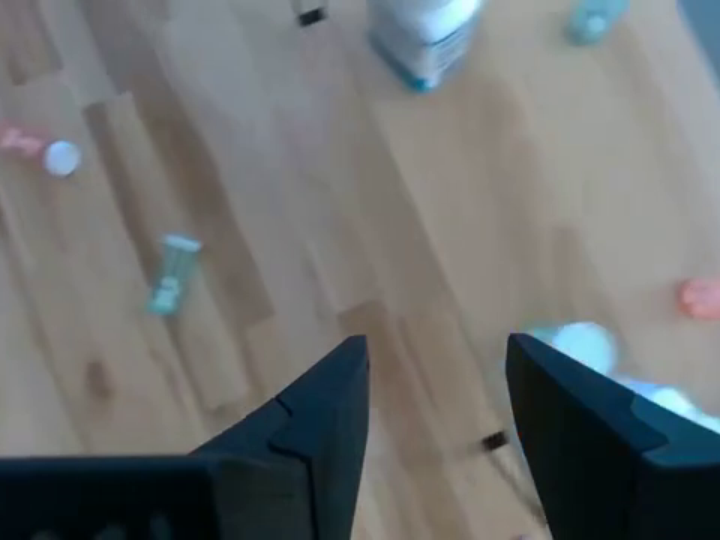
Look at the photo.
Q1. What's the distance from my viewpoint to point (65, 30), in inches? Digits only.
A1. 17.5

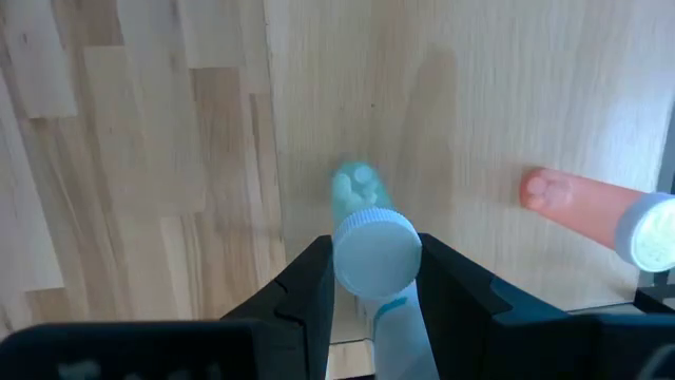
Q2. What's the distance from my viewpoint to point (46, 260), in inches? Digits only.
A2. 11.4

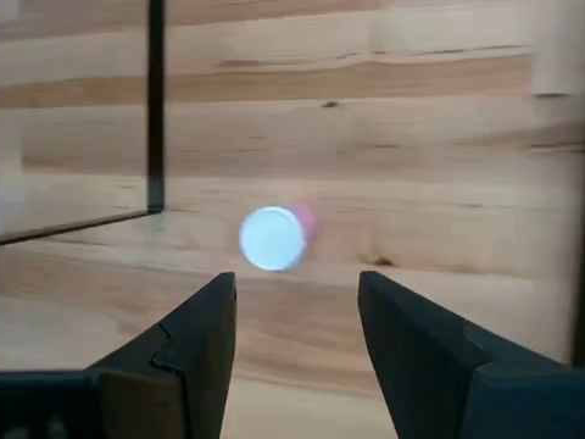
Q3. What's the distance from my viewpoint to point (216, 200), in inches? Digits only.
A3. 9.4

